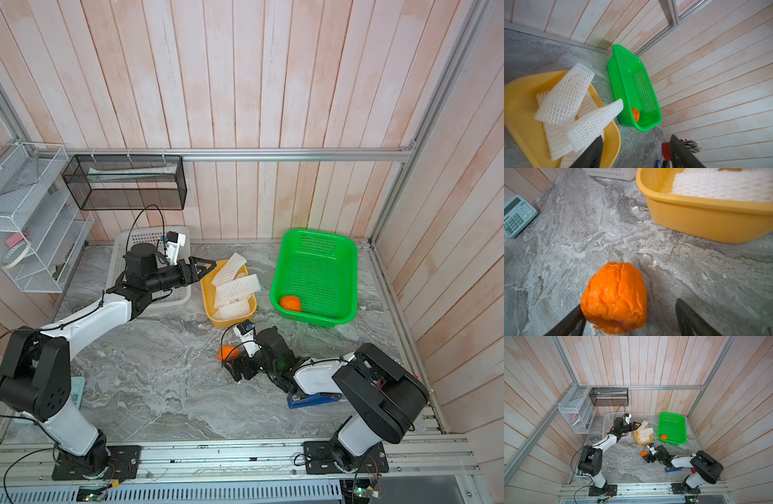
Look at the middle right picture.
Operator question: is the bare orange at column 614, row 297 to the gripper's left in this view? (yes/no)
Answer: Yes
